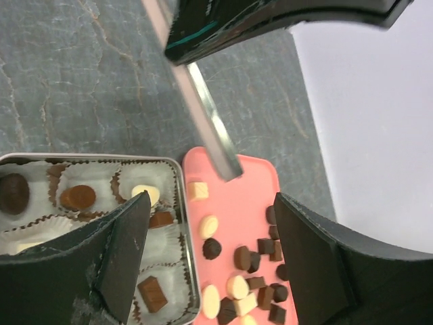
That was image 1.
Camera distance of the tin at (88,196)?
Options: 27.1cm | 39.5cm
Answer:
27.1cm
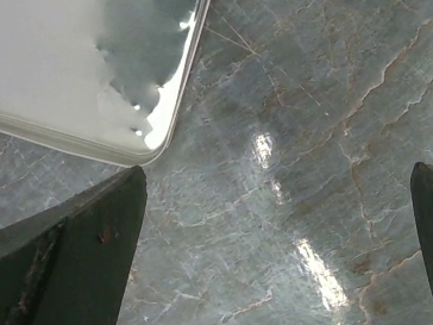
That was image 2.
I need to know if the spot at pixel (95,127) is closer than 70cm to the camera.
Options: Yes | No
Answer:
Yes
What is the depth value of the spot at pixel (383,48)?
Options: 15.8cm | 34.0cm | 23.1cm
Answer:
23.1cm
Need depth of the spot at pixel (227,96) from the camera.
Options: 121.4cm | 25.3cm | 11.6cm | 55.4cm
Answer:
25.3cm
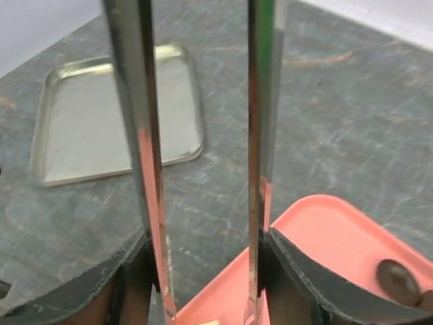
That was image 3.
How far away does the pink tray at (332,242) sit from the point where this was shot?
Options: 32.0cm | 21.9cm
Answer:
32.0cm
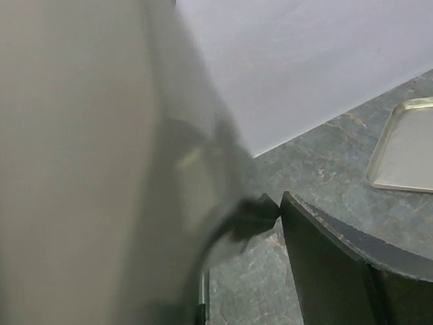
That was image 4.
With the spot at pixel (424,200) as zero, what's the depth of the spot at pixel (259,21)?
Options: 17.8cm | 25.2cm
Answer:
17.8cm
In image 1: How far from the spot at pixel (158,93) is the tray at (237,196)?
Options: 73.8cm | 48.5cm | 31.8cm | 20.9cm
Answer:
20.9cm
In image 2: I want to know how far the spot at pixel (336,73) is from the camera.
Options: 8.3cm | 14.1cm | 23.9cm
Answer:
23.9cm
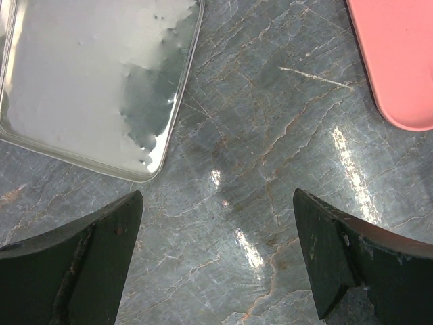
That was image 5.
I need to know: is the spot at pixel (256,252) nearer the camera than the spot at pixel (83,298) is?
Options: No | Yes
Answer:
No
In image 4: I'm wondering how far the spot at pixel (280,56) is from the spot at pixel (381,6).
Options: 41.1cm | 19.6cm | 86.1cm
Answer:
19.6cm
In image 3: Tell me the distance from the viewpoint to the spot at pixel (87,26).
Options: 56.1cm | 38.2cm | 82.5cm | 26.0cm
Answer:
56.1cm
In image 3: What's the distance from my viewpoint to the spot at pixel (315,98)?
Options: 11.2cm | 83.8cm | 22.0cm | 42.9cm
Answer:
42.9cm
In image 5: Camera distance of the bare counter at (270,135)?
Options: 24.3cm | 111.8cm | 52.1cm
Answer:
24.3cm
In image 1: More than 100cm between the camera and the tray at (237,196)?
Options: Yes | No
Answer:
No
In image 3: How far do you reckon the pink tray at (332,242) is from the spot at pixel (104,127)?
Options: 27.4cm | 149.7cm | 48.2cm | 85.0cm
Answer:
27.4cm
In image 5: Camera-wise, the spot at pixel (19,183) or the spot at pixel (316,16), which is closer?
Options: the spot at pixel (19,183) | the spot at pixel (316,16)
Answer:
the spot at pixel (316,16)
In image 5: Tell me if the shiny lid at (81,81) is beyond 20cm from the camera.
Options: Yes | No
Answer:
Yes
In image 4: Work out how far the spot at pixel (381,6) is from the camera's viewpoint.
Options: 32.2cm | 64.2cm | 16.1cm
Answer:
64.2cm
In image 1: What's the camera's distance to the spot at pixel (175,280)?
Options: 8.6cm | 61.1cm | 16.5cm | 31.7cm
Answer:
31.7cm
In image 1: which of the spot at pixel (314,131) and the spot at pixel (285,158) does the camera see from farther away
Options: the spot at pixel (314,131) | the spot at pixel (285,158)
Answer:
the spot at pixel (314,131)
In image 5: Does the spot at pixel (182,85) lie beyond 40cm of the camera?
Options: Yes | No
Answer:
No
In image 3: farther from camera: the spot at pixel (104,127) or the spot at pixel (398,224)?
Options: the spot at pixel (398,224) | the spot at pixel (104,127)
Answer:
the spot at pixel (104,127)
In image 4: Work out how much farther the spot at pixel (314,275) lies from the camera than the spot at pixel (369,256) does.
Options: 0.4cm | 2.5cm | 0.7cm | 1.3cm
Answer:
2.5cm
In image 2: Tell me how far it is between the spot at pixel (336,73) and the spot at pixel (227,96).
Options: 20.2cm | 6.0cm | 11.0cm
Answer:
6.0cm
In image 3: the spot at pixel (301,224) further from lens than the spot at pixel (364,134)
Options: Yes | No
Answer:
No
